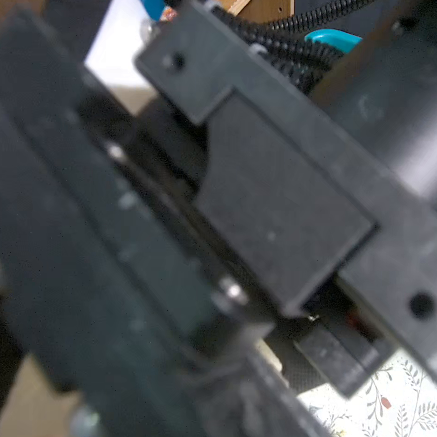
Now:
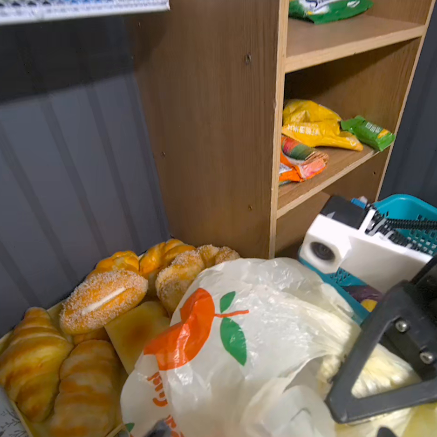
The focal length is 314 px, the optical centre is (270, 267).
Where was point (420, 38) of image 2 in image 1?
out of view
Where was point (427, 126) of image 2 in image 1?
out of view
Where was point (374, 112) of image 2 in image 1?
out of view
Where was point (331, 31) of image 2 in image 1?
out of view
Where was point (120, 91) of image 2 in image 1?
out of view
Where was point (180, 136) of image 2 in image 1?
out of view
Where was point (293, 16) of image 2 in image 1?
out of view
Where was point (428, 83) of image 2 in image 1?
out of view
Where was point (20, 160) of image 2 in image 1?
out of view
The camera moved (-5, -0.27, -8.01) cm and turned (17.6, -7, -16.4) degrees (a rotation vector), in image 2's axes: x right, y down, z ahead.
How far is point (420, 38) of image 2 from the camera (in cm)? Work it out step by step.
Match in image 1: out of view, so can't triangulate
Depth by eye ≈ 45.1 cm
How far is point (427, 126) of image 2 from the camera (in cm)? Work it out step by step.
Match in image 1: out of view, so can't triangulate
Depth by eye ≈ 58.8 cm
